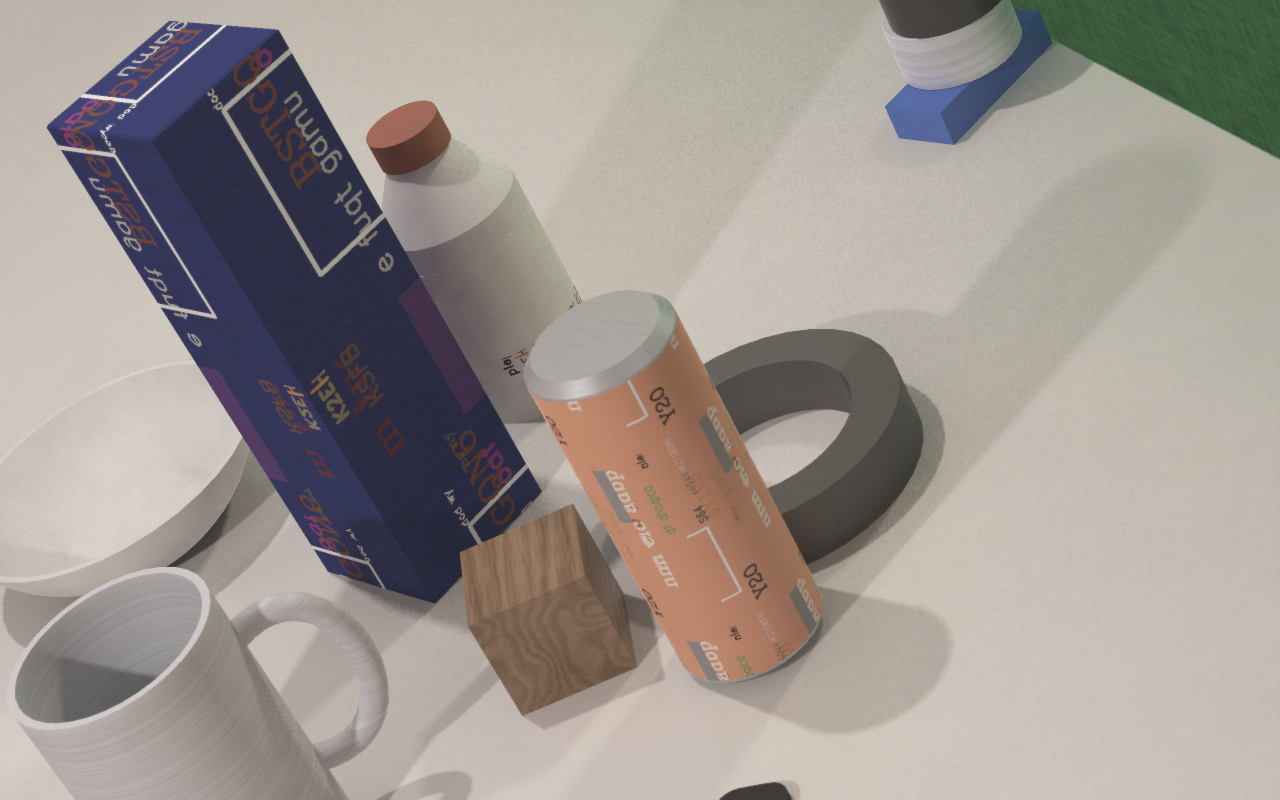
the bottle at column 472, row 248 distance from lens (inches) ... 44.7
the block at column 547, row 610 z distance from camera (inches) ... 39.7
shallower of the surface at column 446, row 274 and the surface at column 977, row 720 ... surface at column 977, row 720
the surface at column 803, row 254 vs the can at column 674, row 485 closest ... can at column 674, row 485
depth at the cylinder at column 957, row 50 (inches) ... 47.2
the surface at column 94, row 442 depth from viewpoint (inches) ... 50.0
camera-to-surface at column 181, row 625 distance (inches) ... 39.9
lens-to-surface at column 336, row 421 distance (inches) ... 41.8
